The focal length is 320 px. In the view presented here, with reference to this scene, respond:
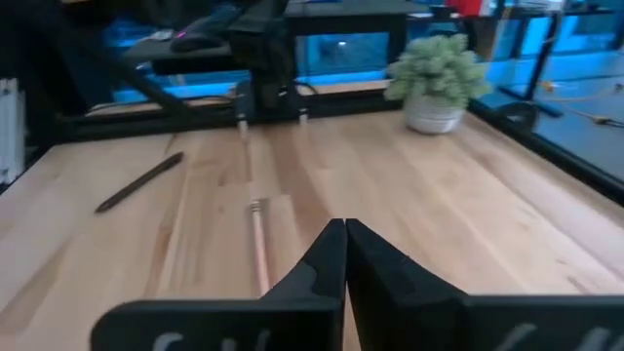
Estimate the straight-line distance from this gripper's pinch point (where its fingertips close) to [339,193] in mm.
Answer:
274

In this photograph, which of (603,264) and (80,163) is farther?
(80,163)

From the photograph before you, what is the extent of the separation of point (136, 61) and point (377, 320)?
0.91m

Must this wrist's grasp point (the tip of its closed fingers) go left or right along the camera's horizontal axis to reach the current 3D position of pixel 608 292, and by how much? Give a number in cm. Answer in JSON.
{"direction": "right", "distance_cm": 23.0}

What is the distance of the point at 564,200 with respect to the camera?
0.36 meters

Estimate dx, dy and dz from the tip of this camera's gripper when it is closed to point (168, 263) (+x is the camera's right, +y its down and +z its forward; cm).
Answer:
(-15.2, 6.5, 18.7)

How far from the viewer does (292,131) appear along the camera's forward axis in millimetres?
533

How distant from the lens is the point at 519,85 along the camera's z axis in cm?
303.8

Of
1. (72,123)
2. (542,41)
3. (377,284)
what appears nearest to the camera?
(377,284)

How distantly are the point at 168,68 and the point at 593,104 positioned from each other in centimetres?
336.3

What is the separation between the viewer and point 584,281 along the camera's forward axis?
269mm

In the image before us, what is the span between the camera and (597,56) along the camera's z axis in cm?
338.8

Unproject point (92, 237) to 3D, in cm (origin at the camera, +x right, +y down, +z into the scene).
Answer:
(-23.7, 6.5, 32.8)

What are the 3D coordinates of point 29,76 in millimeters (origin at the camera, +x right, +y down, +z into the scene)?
(-418, -143, 452)

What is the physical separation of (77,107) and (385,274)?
2.158ft

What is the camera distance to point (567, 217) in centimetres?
33.6

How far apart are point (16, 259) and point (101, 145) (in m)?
0.24

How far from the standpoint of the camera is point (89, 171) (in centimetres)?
43.7

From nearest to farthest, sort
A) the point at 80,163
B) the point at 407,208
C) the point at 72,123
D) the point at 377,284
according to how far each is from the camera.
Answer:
the point at 377,284 < the point at 407,208 < the point at 80,163 < the point at 72,123

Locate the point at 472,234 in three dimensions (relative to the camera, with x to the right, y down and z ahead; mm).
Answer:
(157, 60, 320)

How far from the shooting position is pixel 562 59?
3338mm

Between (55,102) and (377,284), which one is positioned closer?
(377,284)

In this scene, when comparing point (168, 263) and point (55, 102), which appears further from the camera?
point (55, 102)

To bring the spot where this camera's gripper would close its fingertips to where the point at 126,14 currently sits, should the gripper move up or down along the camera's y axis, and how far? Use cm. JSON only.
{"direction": "up", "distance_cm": 17.5}

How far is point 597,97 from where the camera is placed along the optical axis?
2.85 meters

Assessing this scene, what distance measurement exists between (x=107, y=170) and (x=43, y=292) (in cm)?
20.8

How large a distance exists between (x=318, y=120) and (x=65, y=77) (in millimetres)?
424
